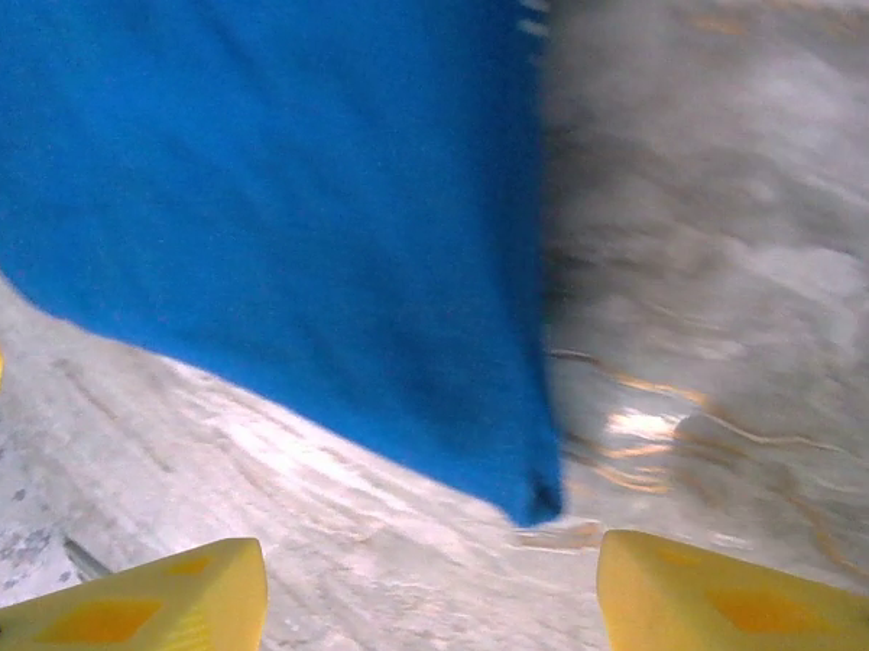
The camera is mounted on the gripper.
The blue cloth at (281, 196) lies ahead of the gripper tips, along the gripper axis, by 5 centimetres.
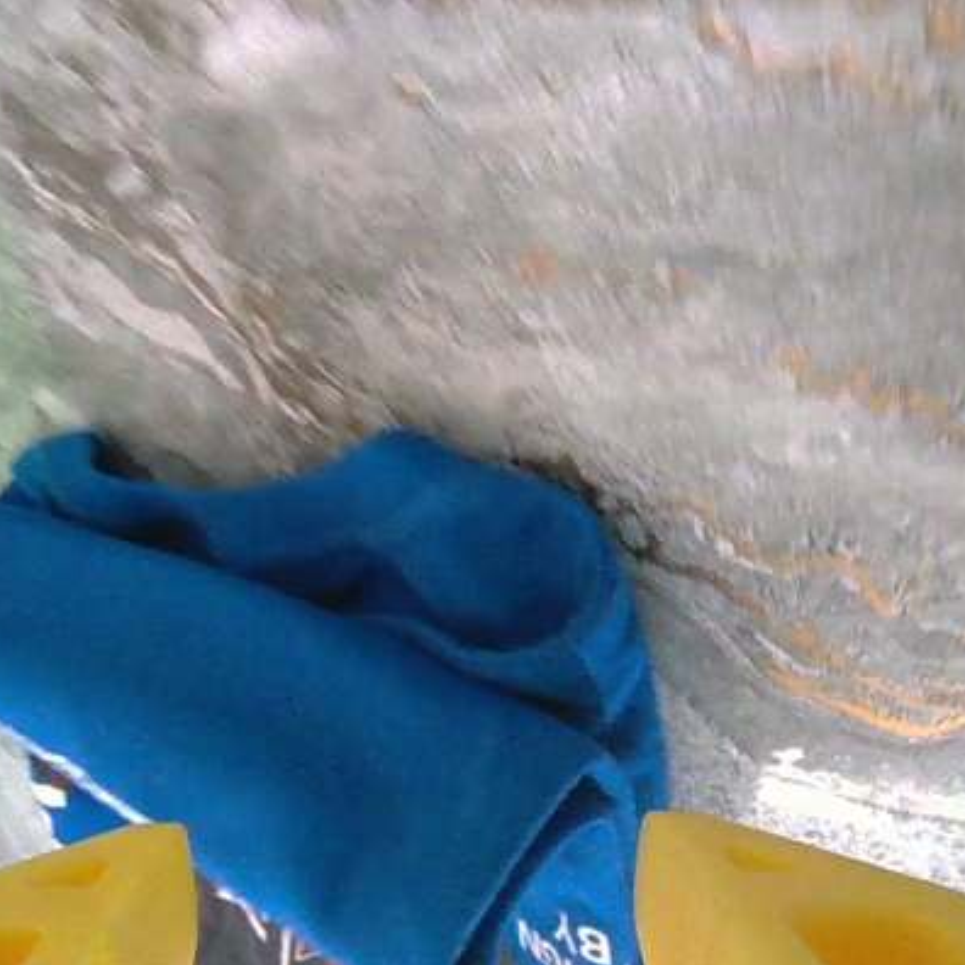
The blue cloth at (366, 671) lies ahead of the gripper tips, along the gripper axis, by 8 centimetres.
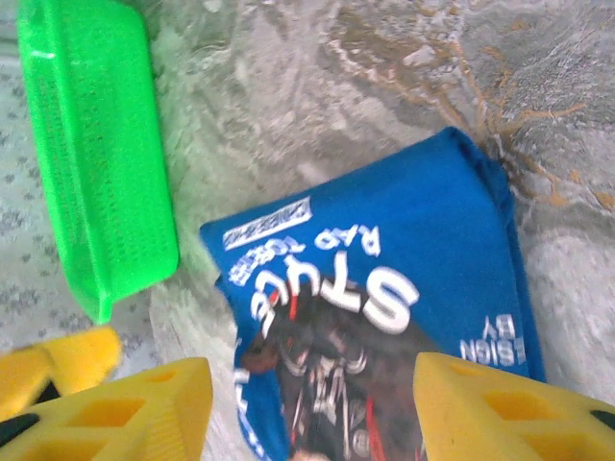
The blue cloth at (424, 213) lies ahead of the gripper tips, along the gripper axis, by 8 centimetres.
